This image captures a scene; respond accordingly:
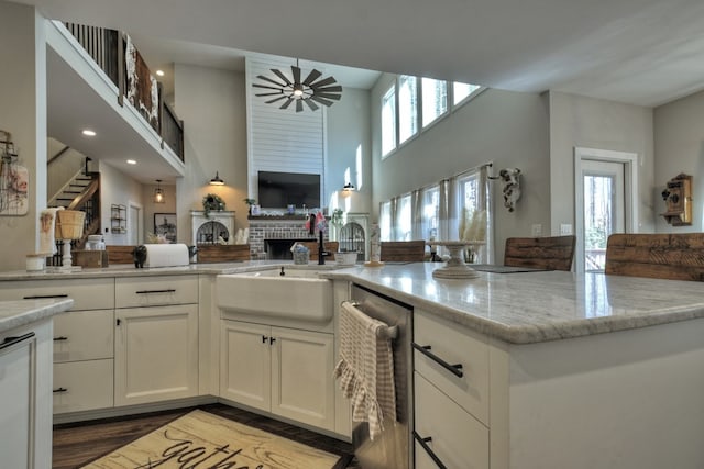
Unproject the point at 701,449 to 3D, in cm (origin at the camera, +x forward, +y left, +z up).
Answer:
(71, -77, -47)

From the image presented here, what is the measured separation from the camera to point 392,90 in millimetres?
7363

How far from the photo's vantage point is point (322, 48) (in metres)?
2.69

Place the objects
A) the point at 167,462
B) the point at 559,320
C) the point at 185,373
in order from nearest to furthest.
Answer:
the point at 559,320 → the point at 167,462 → the point at 185,373

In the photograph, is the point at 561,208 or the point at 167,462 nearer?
the point at 167,462

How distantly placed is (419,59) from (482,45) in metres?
0.52

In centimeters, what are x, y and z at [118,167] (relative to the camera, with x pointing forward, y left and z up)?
(615, 442, 127)

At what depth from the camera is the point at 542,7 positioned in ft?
7.08

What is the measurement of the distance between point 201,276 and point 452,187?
12.5 feet

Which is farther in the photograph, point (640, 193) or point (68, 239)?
point (640, 193)

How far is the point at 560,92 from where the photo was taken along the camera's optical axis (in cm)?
339

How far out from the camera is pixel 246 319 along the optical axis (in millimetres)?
2008

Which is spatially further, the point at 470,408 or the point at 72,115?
the point at 72,115

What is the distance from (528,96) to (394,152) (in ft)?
11.9

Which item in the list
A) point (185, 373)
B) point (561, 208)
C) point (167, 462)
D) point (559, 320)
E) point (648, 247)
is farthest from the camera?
point (561, 208)

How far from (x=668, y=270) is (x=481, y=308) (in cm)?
110

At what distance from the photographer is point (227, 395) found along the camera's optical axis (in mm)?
2115

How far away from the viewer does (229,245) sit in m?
2.88

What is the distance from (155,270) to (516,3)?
292 centimetres

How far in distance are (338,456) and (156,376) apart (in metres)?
1.26

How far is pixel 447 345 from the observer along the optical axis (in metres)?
0.76

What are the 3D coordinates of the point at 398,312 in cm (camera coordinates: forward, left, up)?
(103, -15, -25)

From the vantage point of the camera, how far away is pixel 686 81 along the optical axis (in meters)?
3.20
